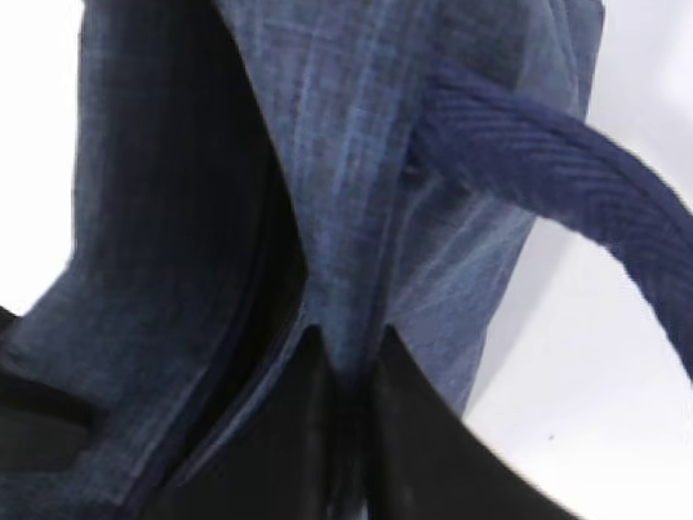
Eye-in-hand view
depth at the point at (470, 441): 0.08 meters
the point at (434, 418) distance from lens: 0.09 meters
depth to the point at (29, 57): 0.39 meters
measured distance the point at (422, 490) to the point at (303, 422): 0.02 meters
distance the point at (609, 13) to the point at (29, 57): 0.33 meters
